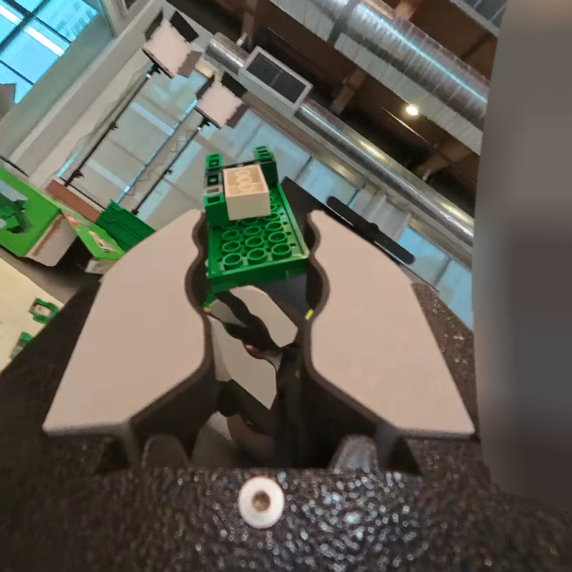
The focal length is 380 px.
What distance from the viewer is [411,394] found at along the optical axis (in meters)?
0.073

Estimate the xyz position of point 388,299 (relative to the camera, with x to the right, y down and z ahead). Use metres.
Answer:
(0.024, 0.002, 0.092)

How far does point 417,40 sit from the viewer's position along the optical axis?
94.60 inches

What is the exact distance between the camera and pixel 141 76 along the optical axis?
13.482ft

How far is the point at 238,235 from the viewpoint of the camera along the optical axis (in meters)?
0.132

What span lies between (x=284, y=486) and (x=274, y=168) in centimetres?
13.2

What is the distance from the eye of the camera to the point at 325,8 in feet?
7.823

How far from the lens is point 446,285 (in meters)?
4.856

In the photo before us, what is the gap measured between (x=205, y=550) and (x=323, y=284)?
2.39 inches

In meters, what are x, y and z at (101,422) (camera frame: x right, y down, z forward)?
(-0.031, 0.022, 0.064)

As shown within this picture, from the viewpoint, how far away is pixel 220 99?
216.9 cm

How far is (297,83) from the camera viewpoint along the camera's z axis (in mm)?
3585

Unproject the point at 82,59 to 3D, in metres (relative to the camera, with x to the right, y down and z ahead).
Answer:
(-2.250, -2.522, 3.696)

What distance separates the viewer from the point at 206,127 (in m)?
4.383
